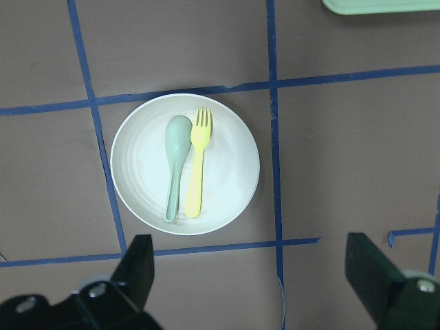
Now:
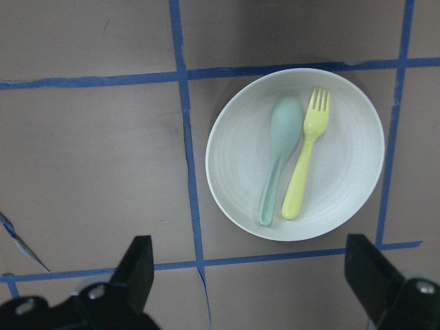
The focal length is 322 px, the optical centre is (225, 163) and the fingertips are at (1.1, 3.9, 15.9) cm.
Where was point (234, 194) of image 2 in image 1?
[144, 196]
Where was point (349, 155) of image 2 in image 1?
[235, 161]
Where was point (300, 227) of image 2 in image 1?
[200, 224]
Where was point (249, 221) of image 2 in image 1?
[157, 219]
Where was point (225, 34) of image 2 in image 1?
[122, 68]
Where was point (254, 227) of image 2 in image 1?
[161, 224]
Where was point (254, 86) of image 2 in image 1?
[144, 109]
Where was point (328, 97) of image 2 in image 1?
[208, 115]
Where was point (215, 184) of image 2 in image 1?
[124, 189]
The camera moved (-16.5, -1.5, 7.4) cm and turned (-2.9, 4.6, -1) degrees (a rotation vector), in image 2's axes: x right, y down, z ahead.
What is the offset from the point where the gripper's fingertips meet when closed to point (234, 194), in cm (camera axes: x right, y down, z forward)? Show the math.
Match in image 1: (144, 196)
Lens distortion: small
With the camera's turn undone = (144, 196) rotated by (2.9, -4.6, 1) degrees = (116, 179)
Disparity in x = 116 - 234 = -118 px
Pixels from centre = 116 - 225 = -109 px
Depth = (focal length · move right - pixels from centre · move ahead) / disparity = (322 · (-16.5) - (-109) · 7.4) / (-118) = (-5313 - (-806.6)) / (-118) = -4506.4 / (-118) = 38.2 cm
Right of the camera = (x - centre x) · depth / focal length = (234 - 225) · 38.2 / 322 = 1.1 cm
Down from the camera = (y - centre y) · depth / focal length = (194 - 163) · 38.2 / 322 = 3.7 cm
Offset = (right, down, depth) - fingertips = (1.1, 3.7, 38.2) - (1.1, 3.9, 15.9) = (0.0, -0.2, 22.3) cm
Would the fingertips close on that exact spot? no
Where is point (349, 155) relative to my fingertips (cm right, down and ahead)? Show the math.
Match in image 1: (235, 161)
Lens distortion: small
With the camera's turn undone = (235, 161) rotated by (2.9, -4.6, 1) degrees = (209, 145)
Disparity in x = 209 - 349 = -140 px
Pixels from centre = 209 - 225 = -16 px
Depth = (focal length · move right - pixels from centre · move ahead) / disparity = (322 · (-16.5) - (-16) · 7.4) / (-140) = (-5313 - (-118.4)) / (-140) = -5194.6 / (-140) = 37.1 cm
Right of the camera = (x - centre x) · depth / focal length = (349 - 225) · 37.1 / 322 = 14.3 cm
Down from the camera = (y - centre y) · depth / focal length = (155 - 163) · 37.1 / 322 = -0.9 cm
Offset = (right, down, depth) - fingertips = (14.3, -0.9, 37.1) - (1.1, 3.9, 15.9) = (13.2, -4.8, 21.2) cm
Would the fingertips close on that exact spot? no
